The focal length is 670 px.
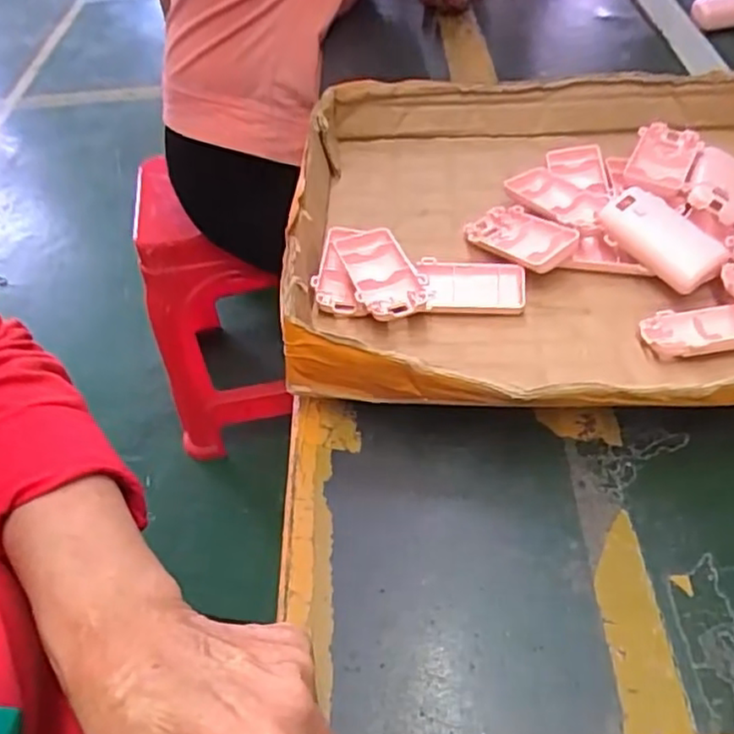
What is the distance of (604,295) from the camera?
0.493m

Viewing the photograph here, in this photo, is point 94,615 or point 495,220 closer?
point 94,615

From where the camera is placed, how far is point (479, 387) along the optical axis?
1.231 feet

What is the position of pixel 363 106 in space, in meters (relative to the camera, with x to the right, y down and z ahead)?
(-0.002, -0.228, 0.627)

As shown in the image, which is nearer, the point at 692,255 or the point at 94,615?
the point at 94,615

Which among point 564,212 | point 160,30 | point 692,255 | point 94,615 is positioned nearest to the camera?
point 94,615

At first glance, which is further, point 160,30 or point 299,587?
point 160,30

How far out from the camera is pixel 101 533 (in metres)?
0.286

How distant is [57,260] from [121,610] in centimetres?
189.5

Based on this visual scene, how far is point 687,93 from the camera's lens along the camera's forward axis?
23.84 inches

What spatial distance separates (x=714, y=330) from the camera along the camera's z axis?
449 millimetres

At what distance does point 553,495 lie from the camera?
387 millimetres

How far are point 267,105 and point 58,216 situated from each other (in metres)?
1.330

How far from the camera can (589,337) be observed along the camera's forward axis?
1.536 feet

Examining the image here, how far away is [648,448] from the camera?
40.4cm

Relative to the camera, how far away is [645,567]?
0.352 m

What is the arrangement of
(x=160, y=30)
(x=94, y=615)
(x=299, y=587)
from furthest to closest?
(x=160, y=30)
(x=299, y=587)
(x=94, y=615)

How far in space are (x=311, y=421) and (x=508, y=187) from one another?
261mm

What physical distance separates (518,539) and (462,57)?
0.636 metres

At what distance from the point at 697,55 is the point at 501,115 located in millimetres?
290

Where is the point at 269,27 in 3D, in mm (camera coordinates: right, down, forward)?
(-110, -383, 820)

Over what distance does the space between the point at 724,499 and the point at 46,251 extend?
1.957 m

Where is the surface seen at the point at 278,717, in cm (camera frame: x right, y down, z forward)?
(-3.1, 12.3, 22.3)
